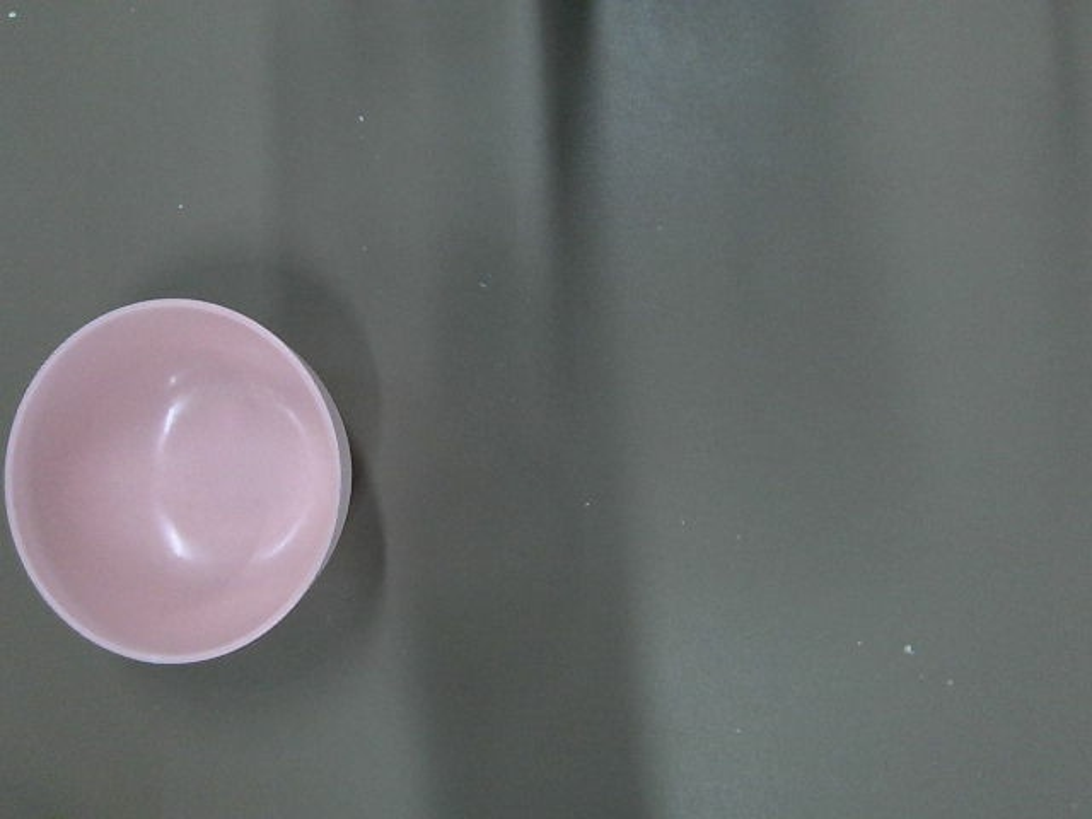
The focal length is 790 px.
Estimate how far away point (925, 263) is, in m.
0.31
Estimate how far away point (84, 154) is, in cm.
36.4
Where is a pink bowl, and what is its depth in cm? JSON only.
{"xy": [173, 480], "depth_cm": 34.6}
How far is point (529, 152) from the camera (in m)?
0.34
